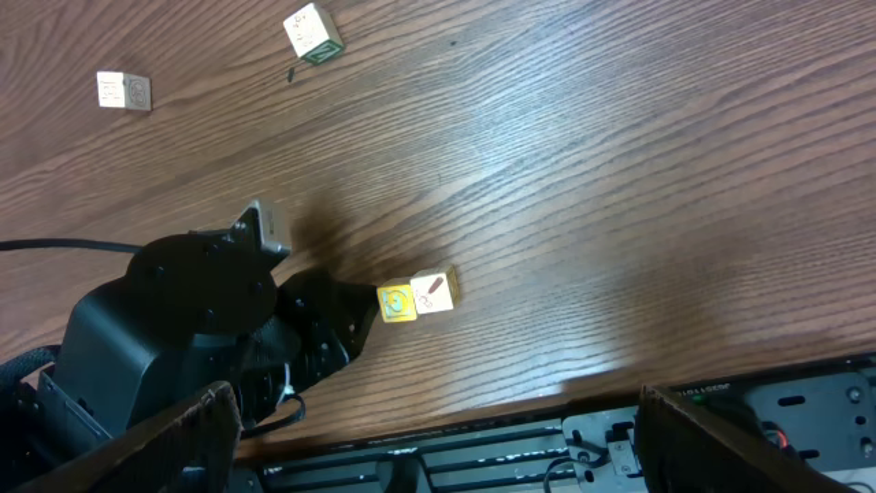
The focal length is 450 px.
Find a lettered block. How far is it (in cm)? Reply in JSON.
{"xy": [393, 293], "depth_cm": 36.0}
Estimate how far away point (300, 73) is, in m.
0.381
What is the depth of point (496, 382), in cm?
38.3
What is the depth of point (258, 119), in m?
0.399
